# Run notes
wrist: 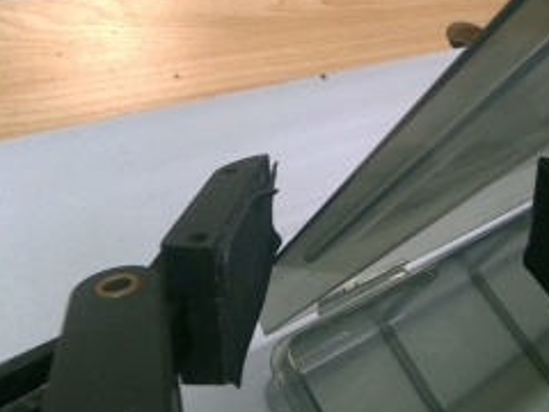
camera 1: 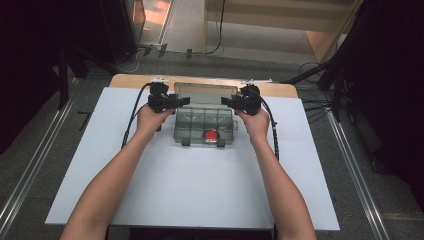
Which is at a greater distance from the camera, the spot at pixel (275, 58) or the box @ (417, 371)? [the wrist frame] spot at pixel (275, 58)
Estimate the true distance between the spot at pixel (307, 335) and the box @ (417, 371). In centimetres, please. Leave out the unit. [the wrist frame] 4.1
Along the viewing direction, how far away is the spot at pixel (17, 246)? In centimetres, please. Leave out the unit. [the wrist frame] 16.7
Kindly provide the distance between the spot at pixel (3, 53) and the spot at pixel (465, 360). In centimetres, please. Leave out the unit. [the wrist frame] 23.0
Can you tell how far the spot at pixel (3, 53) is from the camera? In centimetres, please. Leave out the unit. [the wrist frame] 23.4
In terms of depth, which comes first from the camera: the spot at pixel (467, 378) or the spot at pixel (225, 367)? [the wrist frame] spot at pixel (225, 367)
